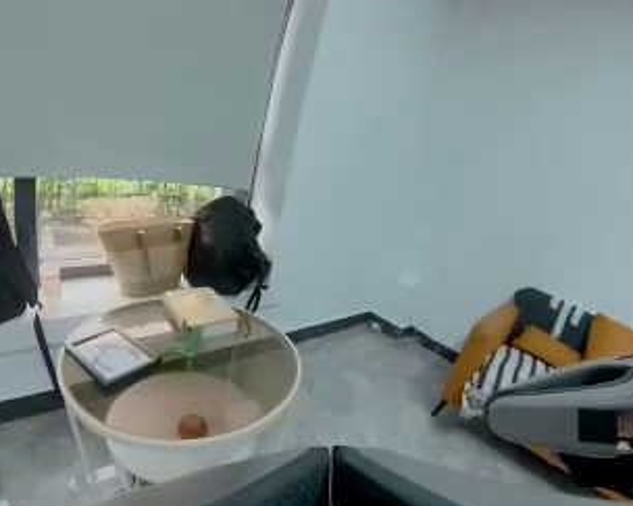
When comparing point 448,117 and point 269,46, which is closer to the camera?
point 269,46

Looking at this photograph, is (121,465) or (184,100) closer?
(121,465)

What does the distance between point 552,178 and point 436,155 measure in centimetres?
72.7

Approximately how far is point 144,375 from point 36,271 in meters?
0.640

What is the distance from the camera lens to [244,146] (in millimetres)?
1417

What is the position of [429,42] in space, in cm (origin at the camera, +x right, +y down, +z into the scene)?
(66.7, -129.4, 170.2)

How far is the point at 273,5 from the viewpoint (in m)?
1.253

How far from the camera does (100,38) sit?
34.40 inches

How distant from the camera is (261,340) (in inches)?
35.92

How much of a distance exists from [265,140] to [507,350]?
1557 millimetres

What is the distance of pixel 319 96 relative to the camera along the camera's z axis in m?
1.332

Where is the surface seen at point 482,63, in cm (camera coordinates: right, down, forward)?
(100.8, -121.1, 171.3)

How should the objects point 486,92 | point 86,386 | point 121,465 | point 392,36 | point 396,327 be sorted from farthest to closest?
1. point 396,327
2. point 486,92
3. point 392,36
4. point 121,465
5. point 86,386

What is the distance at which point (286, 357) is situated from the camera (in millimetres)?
859

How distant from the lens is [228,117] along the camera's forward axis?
1.313 metres

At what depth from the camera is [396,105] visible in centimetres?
168.6

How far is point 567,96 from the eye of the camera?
140.6 centimetres

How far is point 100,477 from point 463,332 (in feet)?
6.591

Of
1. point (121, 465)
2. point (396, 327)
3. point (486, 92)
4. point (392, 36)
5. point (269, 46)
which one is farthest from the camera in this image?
point (396, 327)

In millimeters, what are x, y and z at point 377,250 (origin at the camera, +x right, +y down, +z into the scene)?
(396, -18, 2017)

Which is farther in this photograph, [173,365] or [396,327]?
[396,327]

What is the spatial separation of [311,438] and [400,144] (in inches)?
64.24

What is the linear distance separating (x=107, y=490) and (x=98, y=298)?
0.653m
